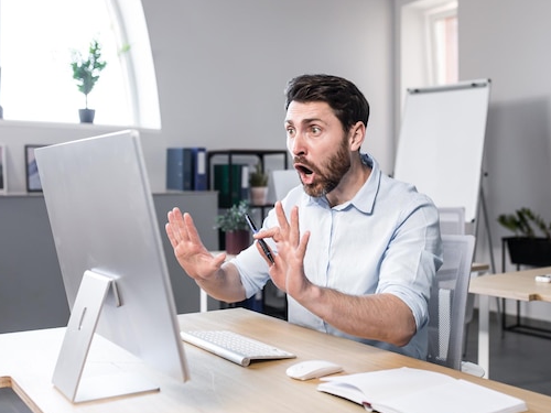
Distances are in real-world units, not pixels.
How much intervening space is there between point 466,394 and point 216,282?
829mm

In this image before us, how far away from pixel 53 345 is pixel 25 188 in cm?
282

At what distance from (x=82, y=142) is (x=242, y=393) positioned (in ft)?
1.76

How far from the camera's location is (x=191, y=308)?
174 inches

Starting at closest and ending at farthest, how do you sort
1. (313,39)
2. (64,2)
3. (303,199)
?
(303,199) → (64,2) → (313,39)

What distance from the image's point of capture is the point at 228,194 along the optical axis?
15.8ft

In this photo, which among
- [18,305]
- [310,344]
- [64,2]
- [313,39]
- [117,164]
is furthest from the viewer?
[313,39]

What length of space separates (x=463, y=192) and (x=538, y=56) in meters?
1.13

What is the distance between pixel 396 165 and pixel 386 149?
2.36 feet

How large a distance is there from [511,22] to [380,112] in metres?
1.39

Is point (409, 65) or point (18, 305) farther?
point (409, 65)

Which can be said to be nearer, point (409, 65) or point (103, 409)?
point (103, 409)

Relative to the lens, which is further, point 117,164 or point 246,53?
point 246,53

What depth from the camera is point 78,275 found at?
4.52ft

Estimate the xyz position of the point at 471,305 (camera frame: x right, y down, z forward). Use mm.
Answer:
(808, 409, 2854)

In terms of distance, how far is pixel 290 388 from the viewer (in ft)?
4.27

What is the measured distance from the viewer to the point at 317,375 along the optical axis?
136 centimetres

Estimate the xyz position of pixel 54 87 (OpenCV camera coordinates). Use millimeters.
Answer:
(-1474, -794, 4608)

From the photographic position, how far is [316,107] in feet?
5.85

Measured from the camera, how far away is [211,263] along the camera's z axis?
167 centimetres

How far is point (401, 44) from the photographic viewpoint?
19.9 feet

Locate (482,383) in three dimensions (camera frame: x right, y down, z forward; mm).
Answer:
(393, 337, 1315)

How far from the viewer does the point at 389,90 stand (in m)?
6.14
